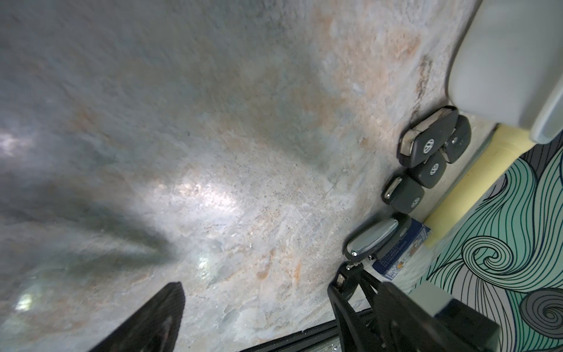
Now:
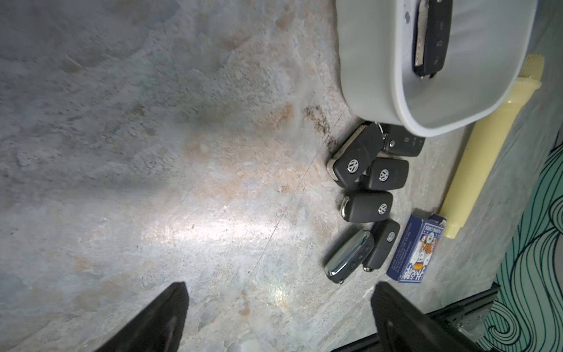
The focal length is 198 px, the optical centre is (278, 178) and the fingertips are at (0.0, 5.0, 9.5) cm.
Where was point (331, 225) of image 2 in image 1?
[369, 203]
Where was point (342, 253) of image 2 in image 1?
[367, 235]
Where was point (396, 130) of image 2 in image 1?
[463, 128]
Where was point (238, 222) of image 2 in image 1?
[310, 161]
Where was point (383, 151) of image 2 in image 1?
[444, 145]
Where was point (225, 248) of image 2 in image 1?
[283, 189]
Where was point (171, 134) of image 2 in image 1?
out of view
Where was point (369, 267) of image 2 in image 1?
[373, 256]
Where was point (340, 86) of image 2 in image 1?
[455, 51]
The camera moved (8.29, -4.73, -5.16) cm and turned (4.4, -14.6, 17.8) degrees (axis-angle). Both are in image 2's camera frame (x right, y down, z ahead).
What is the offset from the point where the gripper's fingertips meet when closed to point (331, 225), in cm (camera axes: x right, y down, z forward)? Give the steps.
In image 1: (369, 203)
Lens distortion: small
With the camera's turn undone = (369, 203) rotated by (-4.4, 14.6, -17.8) degrees = (447, 181)
Disparity in x = 447 - 331 = 116 px
Pixels from centre = 447 - 278 = 169 px
Depth = (focal length * move right - pixels from centre * move ahead) / disparity = (198 * 8.29 - 169 * (-5.16)) / 116 = (1641.42 - (-872.04)) / 116 = 2513.46 / 116 = 21.7 cm
Right of the camera ≈ 5.8 cm
Down from the camera ≈ 4.8 cm
Offset = (right, down, depth) - fingertips = (5.8, 4.8, 21.7) - (0.0, 5.0, 9.5) = (5.8, -0.2, 12.2) cm
If I closed now, would that point be between the fingertips? no
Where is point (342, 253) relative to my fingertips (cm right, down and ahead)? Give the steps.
In image 1: (367, 235)
Lens distortion: small
With the camera's turn undone = (367, 235) rotated by (-4.4, 14.6, -17.8) degrees = (460, 218)
Disparity in x = 460 - 342 = 118 px
Pixels from centre = 460 - 278 = 182 px
Depth = (focal length * move right - pixels from centre * move ahead) / disparity = (198 * 8.29 - 182 * (-5.16)) / 118 = (1641.42 - (-939.12)) / 118 = 2580.54 / 118 = 21.9 cm
Right of the camera ≈ 7.1 cm
Down from the camera ≈ 7.8 cm
Offset = (right, down, depth) - fingertips = (7.1, 7.8, 21.9) - (0.0, 5.0, 9.5) = (7.1, 2.8, 12.4) cm
If I closed now, would that point be between the fingertips? no
